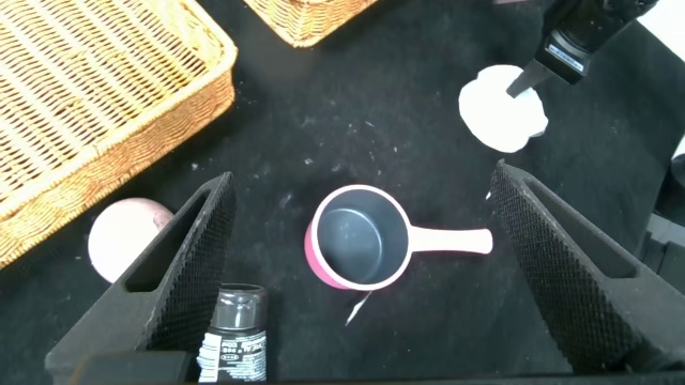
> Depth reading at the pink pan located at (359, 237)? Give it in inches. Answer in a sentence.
From the lens, the pink pan located at (359, 237) is about 13.3 inches away.
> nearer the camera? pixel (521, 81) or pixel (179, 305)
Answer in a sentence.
Pixel (521, 81) and pixel (179, 305) differ in depth, and the closer of them is pixel (179, 305).
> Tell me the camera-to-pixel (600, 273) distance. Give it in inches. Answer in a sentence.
The estimated depth of pixel (600, 273) from the camera is 2.9 inches.
